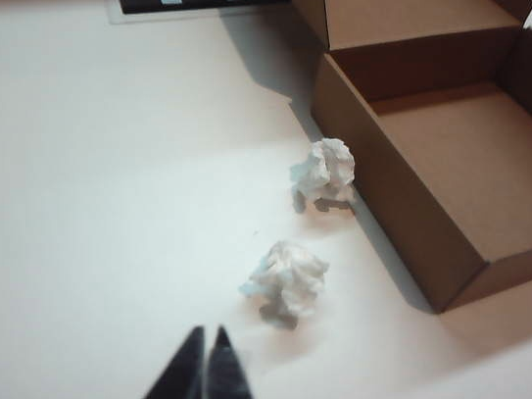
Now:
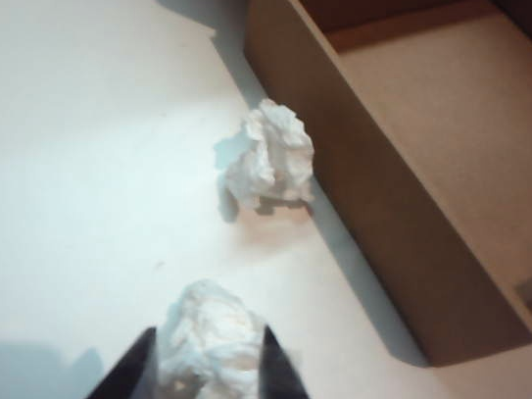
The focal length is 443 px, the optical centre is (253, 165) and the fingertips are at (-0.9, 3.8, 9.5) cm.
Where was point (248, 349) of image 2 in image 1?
[312, 264]
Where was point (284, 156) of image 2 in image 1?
[336, 166]
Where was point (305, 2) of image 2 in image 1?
[354, 81]
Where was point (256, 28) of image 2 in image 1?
[319, 97]
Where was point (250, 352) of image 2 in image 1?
[316, 266]
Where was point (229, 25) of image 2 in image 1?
[301, 96]
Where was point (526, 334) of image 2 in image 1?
[481, 262]
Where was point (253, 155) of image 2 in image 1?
[316, 167]
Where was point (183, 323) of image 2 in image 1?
[273, 254]
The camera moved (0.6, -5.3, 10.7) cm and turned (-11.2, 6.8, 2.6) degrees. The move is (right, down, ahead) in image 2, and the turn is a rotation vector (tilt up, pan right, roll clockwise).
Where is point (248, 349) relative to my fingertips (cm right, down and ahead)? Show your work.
Same point in image 1: (312, 264)
Lens distortion: small
Corrected for the turn = (312, 264) rotated by (11.2, -6.8, -2.6) degrees = (261, 174)
Shift in y = 174 - 349 = -175 px
Pixels from centre = 174 - 165 = 9 px
Depth = (focal length * move down - pixels from centre * move ahead) / shift = (443 * (-5.3) - 9 * 10.7) / (-175) = (-2347.9 - 96.3) / (-175) = -2444.2 / (-175) = 14.0 cm
Right of the camera = (x - centre x) * depth / focal length = (248 - 253) * 14.0 / 443 = -0.2 cm
Down from the camera = (y - centre y) * depth / focal length = (349 - 165) * 14.0 / 443 = 5.8 cm
Offset = (right, down, depth) - fingertips = (-0.2, 5.8, 14.0) - (-0.9, 3.8, 9.5) = (0.7, 2.0, 4.5) cm
Between the fingers? no
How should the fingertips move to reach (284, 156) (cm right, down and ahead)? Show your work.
Same point in image 1: (336, 166)
Lens distortion: small
Corrected for the turn = (336, 166) rotated by (11.2, -6.8, -2.6) degrees = (281, 76)
Shift in y = 76 - 156 = -80 px
Pixels from centre = 76 - 165 = -89 px
Depth = (focal length * move down - pixels from centre * move ahead) / shift = (443 * (-5.3) - (-89) * 10.7) / (-80) = (-2347.9 - (-952.3)) / (-80) = -1395.6 / (-80) = 17.4 cm
Right of the camera = (x - centre x) * depth / focal length = (284 - 253) * 17.4 / 443 = 1.2 cm
Down from the camera = (y - centre y) * depth / focal length = (156 - 165) * 17.4 / 443 = -0.4 cm
Offset = (right, down, depth) - fingertips = (1.2, -0.4, 17.4) - (-0.9, 3.8, 9.5) = (2.1, -4.2, 7.9) cm
Between the fingers? no
